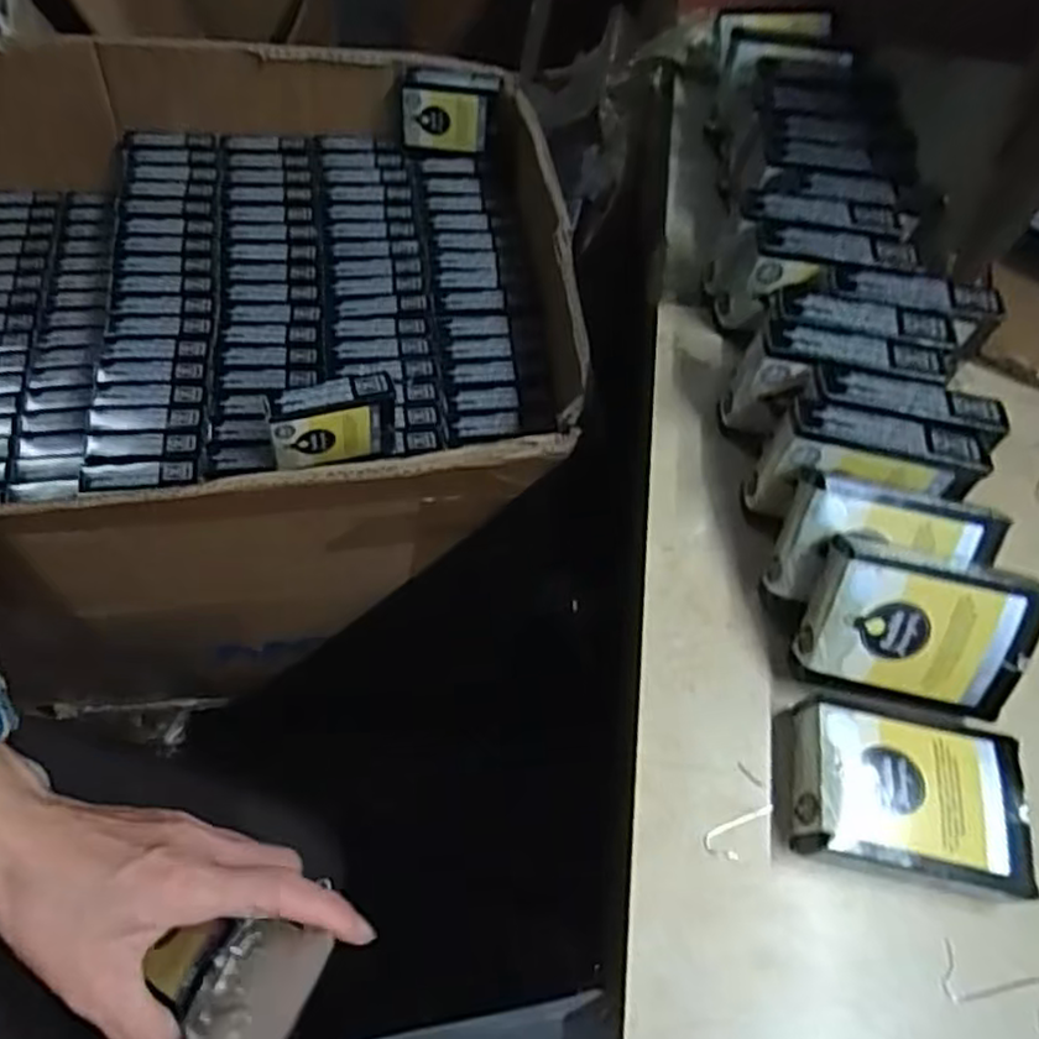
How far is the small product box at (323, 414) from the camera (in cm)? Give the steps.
Edge pixels: (269, 429), (394, 410)
True size ≈ 7.4 cm
Apparent size = √((394 - 269)² + (429 - 410)²) = 126 px
Focal length ≈ 810 px
Distance from the camera = focal length × true size / apparent size = 810 × 7.4 / 126 = 47.6 cm
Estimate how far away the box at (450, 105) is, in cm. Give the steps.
Edge pixels: (400, 88), (501, 88)
True size ≈ 7.6 cm
Apparent size = 501 - 400 = 101 px
Distance from the camera = focal length × true size / apparent size = 810 × 7.6 / 101 = 61.0 cm
